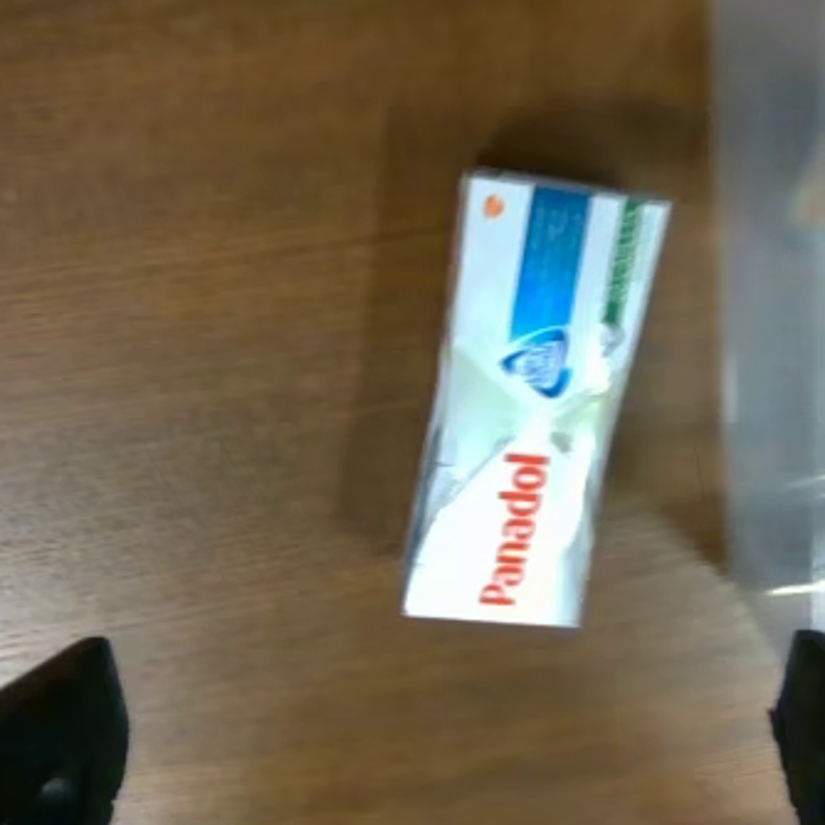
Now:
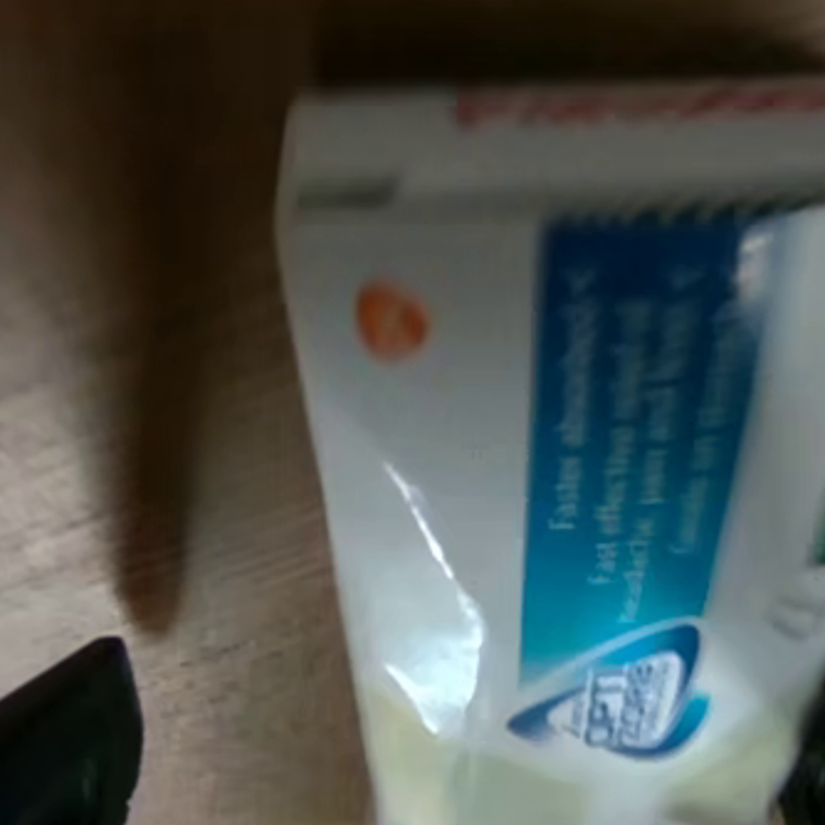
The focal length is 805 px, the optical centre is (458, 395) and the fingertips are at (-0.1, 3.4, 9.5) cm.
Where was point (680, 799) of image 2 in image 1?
[558, 426]
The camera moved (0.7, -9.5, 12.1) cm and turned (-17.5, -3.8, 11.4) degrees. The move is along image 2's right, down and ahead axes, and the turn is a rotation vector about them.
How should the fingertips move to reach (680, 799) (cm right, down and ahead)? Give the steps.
Same point in image 1: (558, 426)
Lens distortion: small
Without the rotation = (558, 426) rotated by (17.5, 3.8, -11.4) degrees = (597, 148)
Shift in y = 148 - 799 = -651 px
Pixels from centre = 148 - 395 = -247 px
Depth = (focal length * move down - pixels from centre * move ahead) / shift = (805 * (-9.5) - (-247) * 12.1) / (-651) = (-7647.5 - (-2988.7)) / (-651) = -4658.8 / (-651) = 7.2 cm
Right of the camera = (x - centre x) * depth / focal length = (680 - 458) * 7.2 / 805 = 2.0 cm
Down from the camera = (y - centre y) * depth / focal length = (799 - 395) * 7.2 / 805 = 3.6 cm
Offset = (right, down, depth) - fingertips = (2.0, 3.6, 7.2) - (-0.1, 3.4, 9.5) = (2.1, 0.2, -2.3) cm
Between the fingers? maybe
